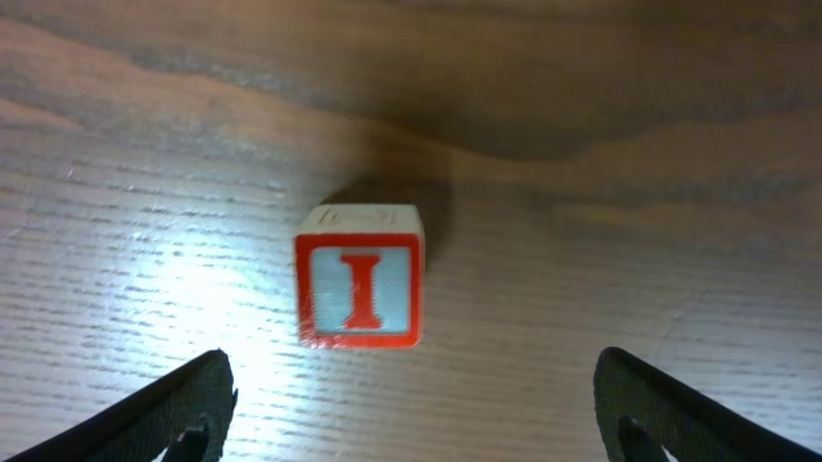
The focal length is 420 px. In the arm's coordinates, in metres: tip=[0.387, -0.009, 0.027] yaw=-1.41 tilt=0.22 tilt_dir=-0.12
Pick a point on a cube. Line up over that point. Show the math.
Cube: pixel (361, 241)
Where the gripper would land: (404, 361)
Error right in the image ≈ -0.010 m
Error up in the image ≈ 0.031 m
Image right, in the arm's axes = (cos(yaw), sin(yaw)) = (cos(-1.41), sin(-1.41)) = (0.160, -0.987)
Image up, in the arm's axes = (-sin(yaw), cos(yaw)) = (0.987, 0.160)
Move = error right × image right + error up × image up = -0.010 × (0.160, -0.987) + 0.031 × (0.987, 0.160) = (0.029, 0.015) m
Target = tip + move = (0.387, -0.009) + (0.029, 0.015) = (0.416, 0.006) m
Distance to move = √(0.029² + 0.015²) = 0.033 m
Lined up to begin with (within 0.02 m)? 0.033 ≥ 0.02, so no
